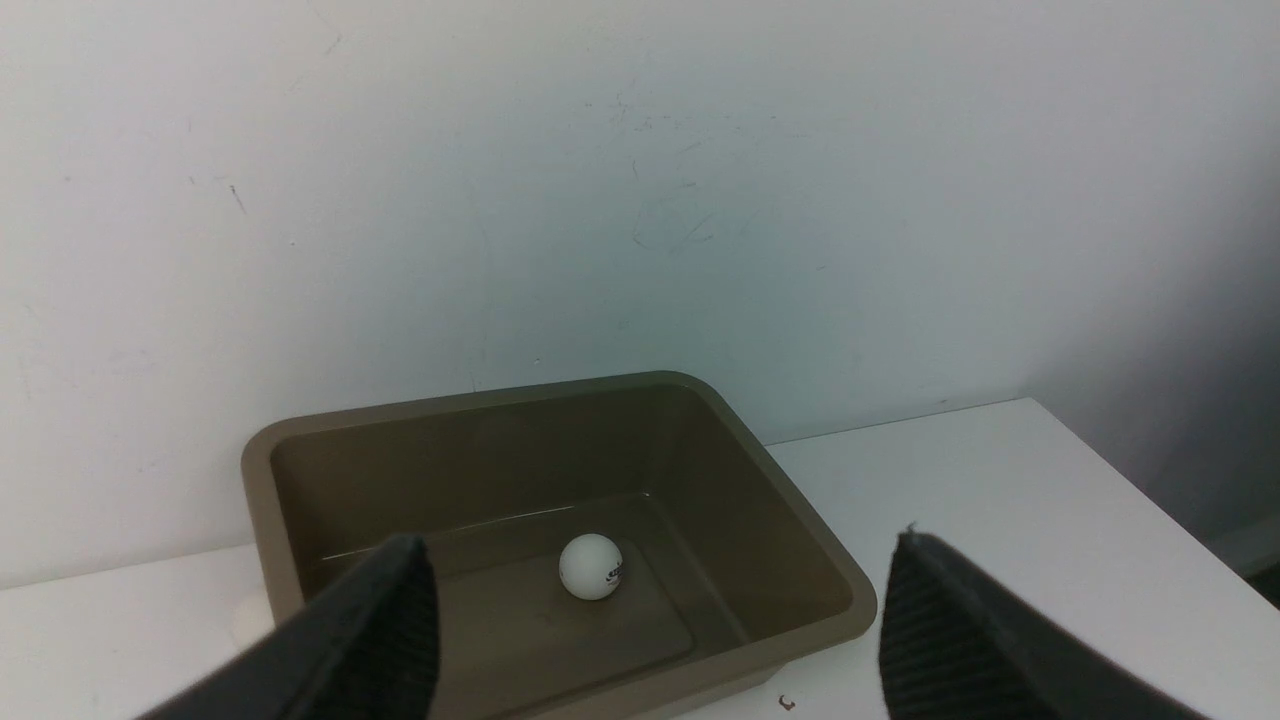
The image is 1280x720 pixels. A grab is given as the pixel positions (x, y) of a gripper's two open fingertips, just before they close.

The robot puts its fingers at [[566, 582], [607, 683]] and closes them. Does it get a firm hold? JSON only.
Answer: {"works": false, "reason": "finger_hits_object"}

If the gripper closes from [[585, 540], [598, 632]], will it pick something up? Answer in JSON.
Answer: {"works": true}

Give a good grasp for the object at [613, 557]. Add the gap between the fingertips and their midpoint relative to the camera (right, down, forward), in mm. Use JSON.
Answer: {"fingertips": [[540, 571], [630, 598]], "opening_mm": 59, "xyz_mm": [-37, 135, 571]}

